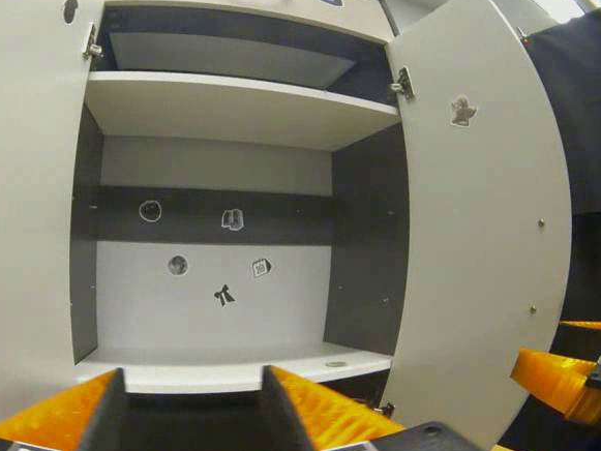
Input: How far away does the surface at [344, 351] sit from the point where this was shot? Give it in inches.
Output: About 22.5in
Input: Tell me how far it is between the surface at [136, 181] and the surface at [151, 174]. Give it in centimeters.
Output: About 3.4cm
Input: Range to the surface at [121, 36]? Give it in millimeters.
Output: About 388mm
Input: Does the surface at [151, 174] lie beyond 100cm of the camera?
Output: No
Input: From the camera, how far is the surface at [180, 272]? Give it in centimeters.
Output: About 58.4cm
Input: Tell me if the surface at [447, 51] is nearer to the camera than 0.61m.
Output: Yes
